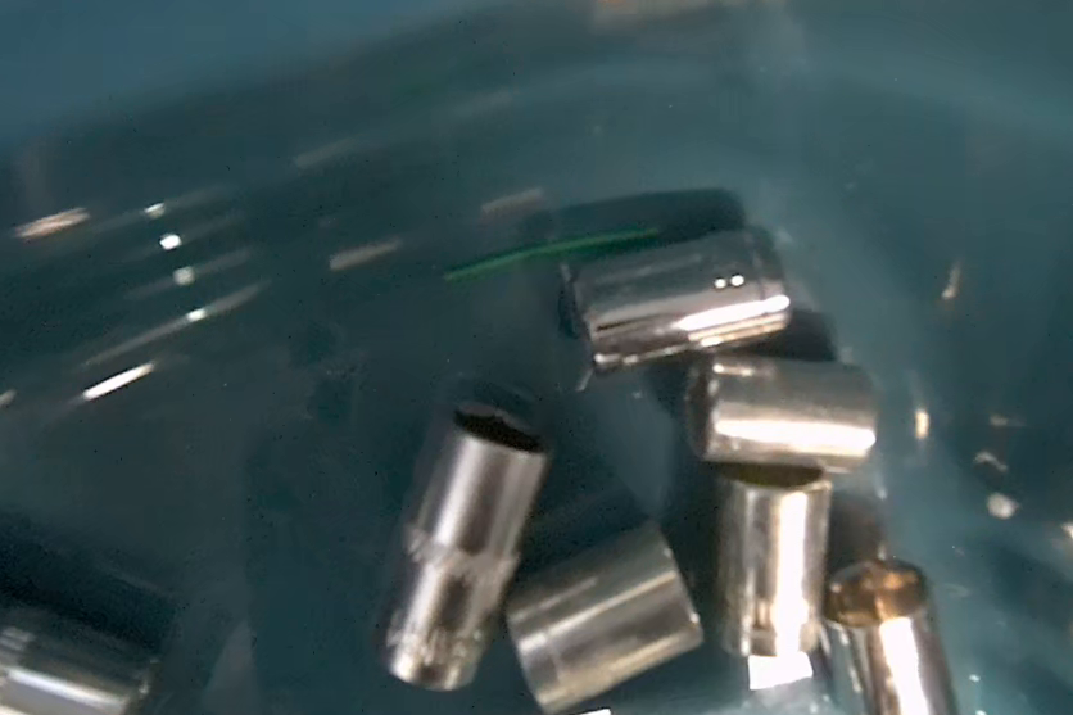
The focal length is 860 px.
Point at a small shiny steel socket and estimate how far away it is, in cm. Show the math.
Location: (598, 615)
Edges: (518, 657), (682, 580)
Size in the image = sqrt((682 - 518)^2 + (657 - 580)^2) = 181 px
Physical size: about 1.9 cm
Depth = focal length * physical size / size in the image = 860 * 1.9 / 181 = 9.0 cm
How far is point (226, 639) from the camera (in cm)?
9.6
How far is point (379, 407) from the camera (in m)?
0.093
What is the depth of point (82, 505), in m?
0.091
